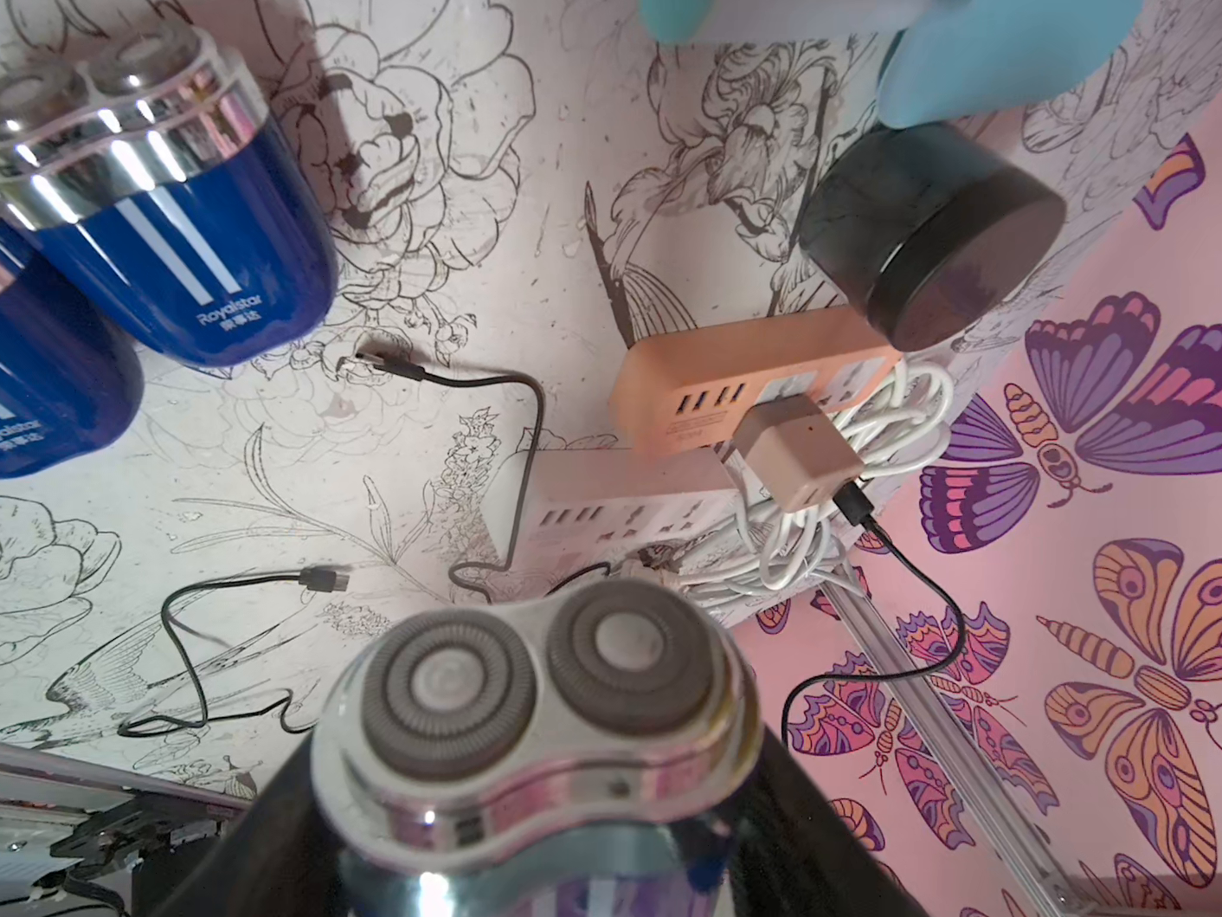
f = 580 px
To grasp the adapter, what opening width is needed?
around 1.8 inches
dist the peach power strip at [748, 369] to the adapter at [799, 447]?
around 1.7 inches
